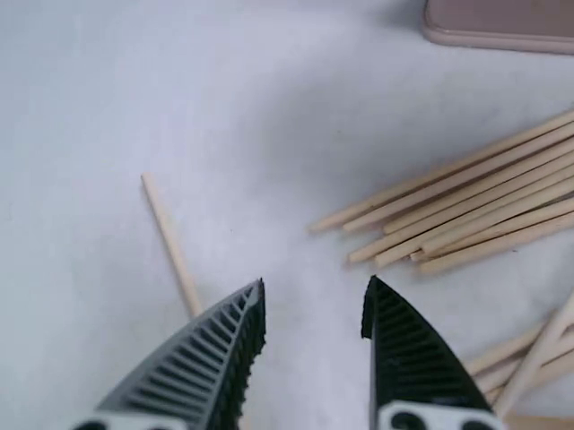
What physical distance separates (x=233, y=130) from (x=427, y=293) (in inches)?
5.45

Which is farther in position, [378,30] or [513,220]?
[378,30]

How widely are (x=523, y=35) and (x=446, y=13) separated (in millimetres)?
39

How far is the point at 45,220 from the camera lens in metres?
0.247

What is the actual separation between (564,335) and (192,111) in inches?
8.67

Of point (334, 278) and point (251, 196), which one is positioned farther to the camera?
point (251, 196)

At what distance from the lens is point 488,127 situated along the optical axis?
198mm

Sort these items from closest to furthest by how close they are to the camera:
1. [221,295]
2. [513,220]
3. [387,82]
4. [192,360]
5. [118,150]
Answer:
[192,360], [513,220], [221,295], [387,82], [118,150]

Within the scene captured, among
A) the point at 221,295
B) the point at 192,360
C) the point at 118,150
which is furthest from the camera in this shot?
the point at 118,150

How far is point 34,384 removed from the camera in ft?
0.678

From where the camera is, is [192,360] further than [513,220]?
No

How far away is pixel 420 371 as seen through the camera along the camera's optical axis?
84mm

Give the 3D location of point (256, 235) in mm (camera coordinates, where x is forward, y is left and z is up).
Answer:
(207, 16, -10)

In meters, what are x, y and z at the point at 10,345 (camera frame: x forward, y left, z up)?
(0.219, 0.150, -0.070)

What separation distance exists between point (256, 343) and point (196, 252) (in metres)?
0.105

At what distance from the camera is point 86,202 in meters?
0.244

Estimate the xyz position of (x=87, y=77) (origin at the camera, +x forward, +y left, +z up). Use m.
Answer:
(0.287, 0.141, 0.098)

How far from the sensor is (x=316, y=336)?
181 mm

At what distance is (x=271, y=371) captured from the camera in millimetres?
180

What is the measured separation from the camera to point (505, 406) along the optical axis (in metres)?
0.152

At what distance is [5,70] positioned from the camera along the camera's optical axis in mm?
316

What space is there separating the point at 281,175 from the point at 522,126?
0.119 metres

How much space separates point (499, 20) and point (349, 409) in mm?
196
